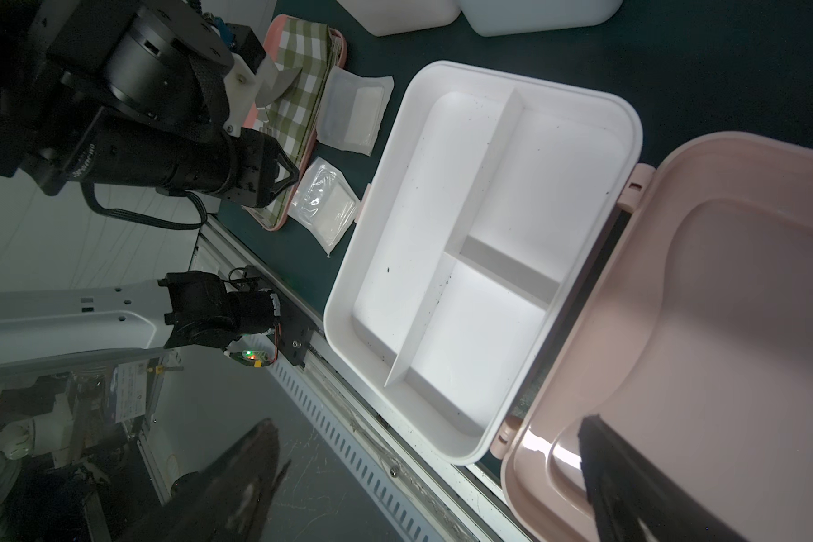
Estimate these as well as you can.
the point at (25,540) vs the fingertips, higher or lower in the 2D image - lower
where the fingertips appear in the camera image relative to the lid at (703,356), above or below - below
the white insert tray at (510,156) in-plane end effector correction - 59 mm right, then 57 mm up
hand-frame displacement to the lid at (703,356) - 145 mm right, then 22 mm down, then 60 mm forward
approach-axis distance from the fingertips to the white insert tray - 155 mm
